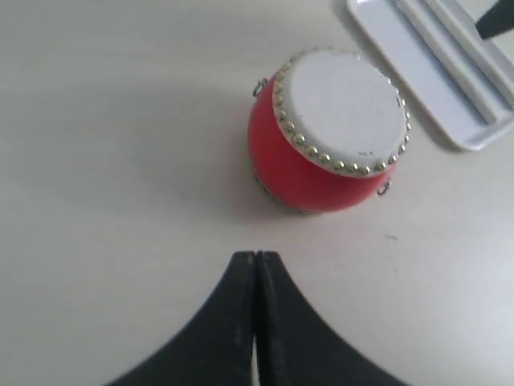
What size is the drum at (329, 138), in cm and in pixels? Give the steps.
Physical span: about 14.0 cm
Edge pixels: (329, 49), (329, 211)
Span in the image = 211 - 49 = 162 px
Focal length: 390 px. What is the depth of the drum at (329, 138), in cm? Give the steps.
Distance from the camera = focal length * physical span / span in the image = 390 * 14.0 / 162 = 33.7 cm
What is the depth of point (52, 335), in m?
0.29
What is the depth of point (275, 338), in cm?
7.3
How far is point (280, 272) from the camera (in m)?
0.10
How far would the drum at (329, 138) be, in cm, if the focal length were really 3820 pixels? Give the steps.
Distance from the camera = focal length * physical span / span in the image = 3820 * 14.0 / 162 = 330.1 cm
